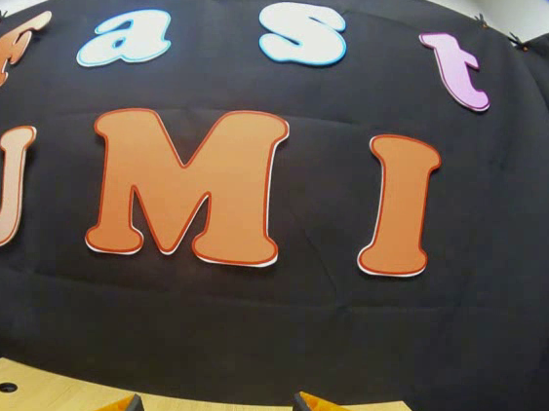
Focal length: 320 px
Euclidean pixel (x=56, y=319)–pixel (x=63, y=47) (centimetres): 78.8
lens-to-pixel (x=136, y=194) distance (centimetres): 54.0
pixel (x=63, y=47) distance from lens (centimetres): 58.4
